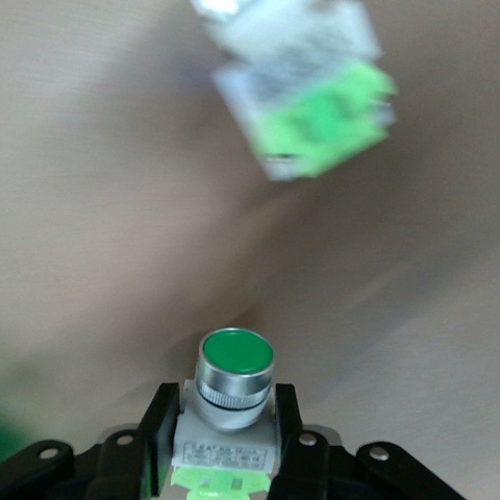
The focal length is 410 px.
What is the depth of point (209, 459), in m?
0.134
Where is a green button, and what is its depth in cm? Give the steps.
Location: (234, 349)
Opposite edges: (203, 351), (272, 351)
Size in pixels = 272 − 203 = 69 px
Physical size ≈ 2.3 cm
Distance = focal length × physical size ÷ size in pixels = 410 × 2.3 ÷ 69 = 13.7 cm
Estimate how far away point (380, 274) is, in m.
0.158
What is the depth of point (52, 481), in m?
0.103
